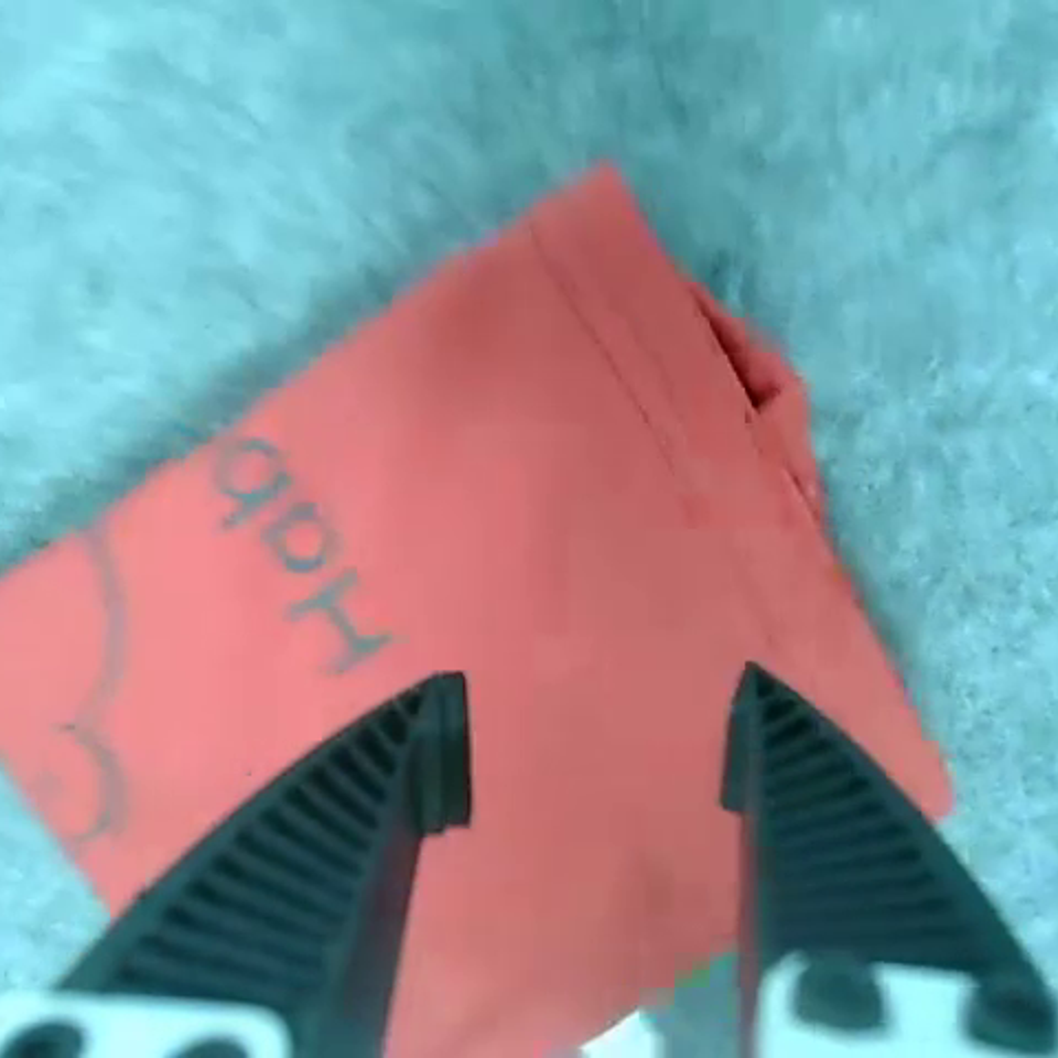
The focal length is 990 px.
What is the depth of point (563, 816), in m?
0.200
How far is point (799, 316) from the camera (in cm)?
18.5
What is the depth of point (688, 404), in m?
0.183
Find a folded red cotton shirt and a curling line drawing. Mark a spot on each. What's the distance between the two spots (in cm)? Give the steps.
Folded red cotton shirt: pixel (556, 552), depth: about 18.8 cm
Curling line drawing: pixel (80, 739), depth: about 19.7 cm
Gap in the image plane: about 10.1 cm
Depth gap = 19.7 - 18.8 = 0.9 cm
Total distance = sqrt(gap in the image plane^2 + depth gap^2) = sqrt(10.1^2 + 0.9^2) = 10.1 cm
